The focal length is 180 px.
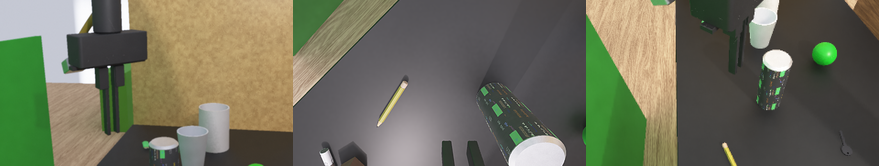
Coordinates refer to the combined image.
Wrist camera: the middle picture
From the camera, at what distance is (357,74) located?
0.870ft

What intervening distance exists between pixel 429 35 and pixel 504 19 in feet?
0.350

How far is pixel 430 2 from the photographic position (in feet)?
0.764

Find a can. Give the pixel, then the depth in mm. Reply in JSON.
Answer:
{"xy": [519, 133], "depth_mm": 170}

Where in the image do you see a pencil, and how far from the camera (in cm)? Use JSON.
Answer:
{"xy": [392, 102], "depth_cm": 27.6}

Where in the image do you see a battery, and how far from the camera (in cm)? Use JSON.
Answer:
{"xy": [328, 161], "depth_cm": 30.9}

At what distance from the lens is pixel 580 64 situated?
0.276 m

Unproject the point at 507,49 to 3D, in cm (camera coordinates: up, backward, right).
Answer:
(5.0, -26.2, 10.0)

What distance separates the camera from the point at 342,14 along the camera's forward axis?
92.6cm

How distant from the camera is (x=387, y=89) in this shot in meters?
0.277

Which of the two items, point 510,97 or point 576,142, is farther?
point 576,142

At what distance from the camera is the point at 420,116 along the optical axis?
298 mm

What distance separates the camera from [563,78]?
283mm

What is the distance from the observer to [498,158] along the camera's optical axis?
34.0 centimetres

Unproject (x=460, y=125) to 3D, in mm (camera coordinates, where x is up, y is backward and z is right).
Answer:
(-74, -308, 36)

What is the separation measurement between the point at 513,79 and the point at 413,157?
0.226 metres

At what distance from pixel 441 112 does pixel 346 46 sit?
36.09 inches

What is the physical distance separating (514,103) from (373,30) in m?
0.209
